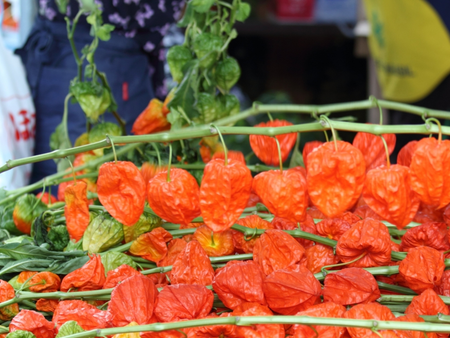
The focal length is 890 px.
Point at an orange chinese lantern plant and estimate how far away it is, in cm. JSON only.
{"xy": [335, 177], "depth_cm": 77.6}
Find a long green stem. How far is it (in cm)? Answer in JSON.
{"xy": [246, 128], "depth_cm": 76.9}
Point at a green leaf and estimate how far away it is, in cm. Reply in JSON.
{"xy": [32, 252], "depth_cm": 89.6}
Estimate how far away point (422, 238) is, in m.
0.854
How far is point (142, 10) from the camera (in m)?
1.313
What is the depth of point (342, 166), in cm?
76.4
